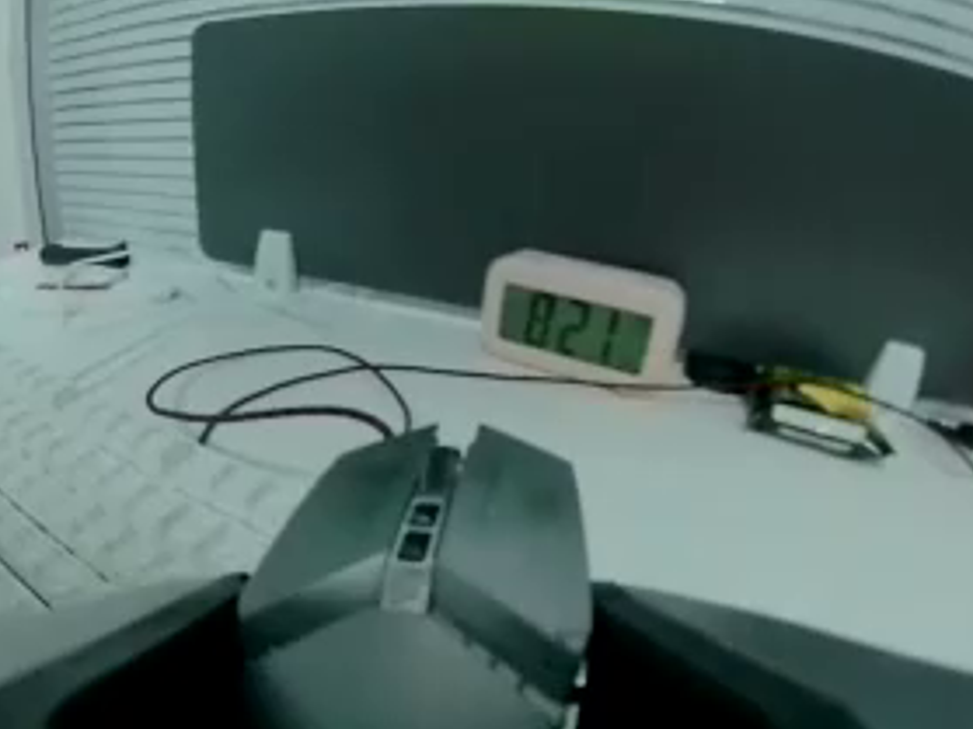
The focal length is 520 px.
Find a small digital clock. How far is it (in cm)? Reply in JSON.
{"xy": [570, 319], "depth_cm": 34.9}
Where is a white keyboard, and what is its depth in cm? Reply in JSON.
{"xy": [5, 490], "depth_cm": 19.0}
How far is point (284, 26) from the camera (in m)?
0.412
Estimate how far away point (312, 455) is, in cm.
27.2
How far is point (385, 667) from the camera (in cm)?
6.9
